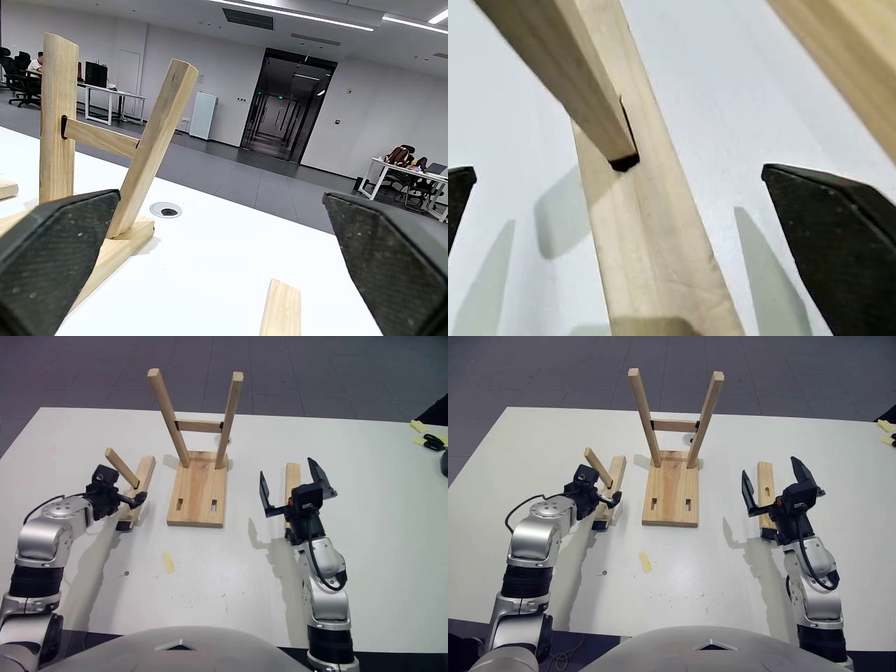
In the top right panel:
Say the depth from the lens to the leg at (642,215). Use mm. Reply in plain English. The depth is 86mm.
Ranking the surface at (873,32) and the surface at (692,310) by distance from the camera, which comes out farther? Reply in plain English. I think the surface at (873,32).
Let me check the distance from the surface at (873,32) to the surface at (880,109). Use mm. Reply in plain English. Just about 34mm.
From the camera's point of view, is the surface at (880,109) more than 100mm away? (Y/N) Y
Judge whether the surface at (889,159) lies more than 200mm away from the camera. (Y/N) N
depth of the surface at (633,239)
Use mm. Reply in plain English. About 88mm from the camera.
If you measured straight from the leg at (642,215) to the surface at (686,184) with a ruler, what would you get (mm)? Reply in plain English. 17mm or so.
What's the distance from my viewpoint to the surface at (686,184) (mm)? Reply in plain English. 94mm or so.
